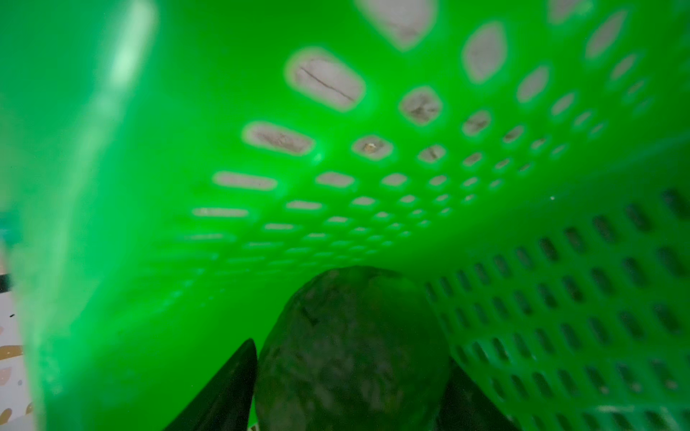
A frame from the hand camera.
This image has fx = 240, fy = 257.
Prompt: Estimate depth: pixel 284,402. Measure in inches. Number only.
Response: 3

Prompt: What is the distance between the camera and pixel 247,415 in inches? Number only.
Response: 3

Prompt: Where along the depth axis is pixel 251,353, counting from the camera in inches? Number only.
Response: 3

